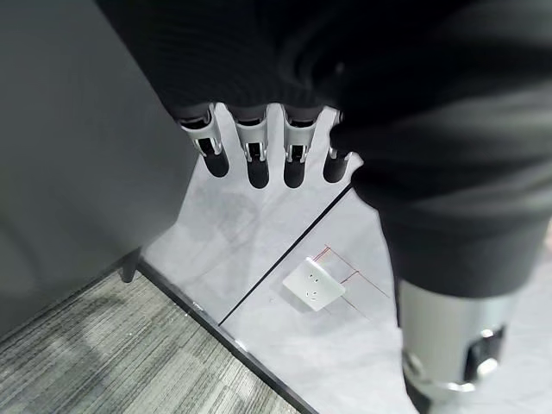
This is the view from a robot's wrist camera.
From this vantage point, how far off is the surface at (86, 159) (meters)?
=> Looks like 0.210 m.
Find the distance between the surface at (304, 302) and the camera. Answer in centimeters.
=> Its depth is about 48.3 cm.
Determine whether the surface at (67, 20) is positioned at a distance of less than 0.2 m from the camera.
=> Yes
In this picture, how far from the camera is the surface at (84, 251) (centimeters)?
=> Somewhere near 31.5 cm.
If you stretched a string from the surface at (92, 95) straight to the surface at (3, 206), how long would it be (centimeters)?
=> 9.6 cm
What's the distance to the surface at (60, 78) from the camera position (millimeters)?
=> 148 mm from the camera.
